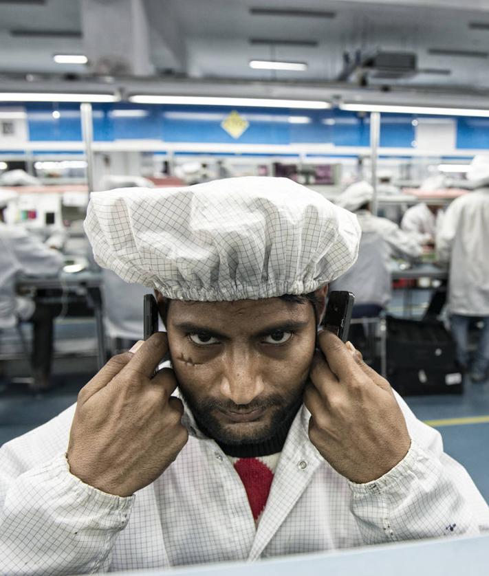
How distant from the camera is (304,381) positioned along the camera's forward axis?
0.91 meters

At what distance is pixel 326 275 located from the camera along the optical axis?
36.5 inches

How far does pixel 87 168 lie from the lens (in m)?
4.12

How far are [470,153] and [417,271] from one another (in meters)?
4.75

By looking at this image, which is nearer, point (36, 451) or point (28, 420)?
point (36, 451)

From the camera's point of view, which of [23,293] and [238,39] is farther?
[238,39]

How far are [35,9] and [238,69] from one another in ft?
13.6

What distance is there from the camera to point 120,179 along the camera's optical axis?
3.96 meters

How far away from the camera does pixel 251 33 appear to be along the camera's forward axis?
7.32m

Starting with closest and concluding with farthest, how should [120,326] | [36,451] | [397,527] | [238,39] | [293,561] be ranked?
[293,561] < [397,527] < [36,451] < [120,326] < [238,39]

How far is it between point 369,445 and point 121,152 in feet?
25.5

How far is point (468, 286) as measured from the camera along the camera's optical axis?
3.91m

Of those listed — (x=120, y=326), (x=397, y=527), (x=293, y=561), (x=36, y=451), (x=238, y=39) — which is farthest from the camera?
(x=238, y=39)

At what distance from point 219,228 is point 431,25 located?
7.83 m

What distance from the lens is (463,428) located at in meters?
3.29

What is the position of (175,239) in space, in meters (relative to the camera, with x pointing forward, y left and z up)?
(0.77, 0.12, 0.08)

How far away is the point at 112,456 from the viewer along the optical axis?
0.76 meters

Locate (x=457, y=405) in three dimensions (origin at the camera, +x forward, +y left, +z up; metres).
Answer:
(3.70, -1.74, -0.96)

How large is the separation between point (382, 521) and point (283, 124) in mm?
6809

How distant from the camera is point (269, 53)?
8367mm

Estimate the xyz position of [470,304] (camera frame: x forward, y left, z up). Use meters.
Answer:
(3.94, -1.97, -0.14)

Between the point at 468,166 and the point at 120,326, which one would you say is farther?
the point at 468,166

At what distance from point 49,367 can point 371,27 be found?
21.7 ft
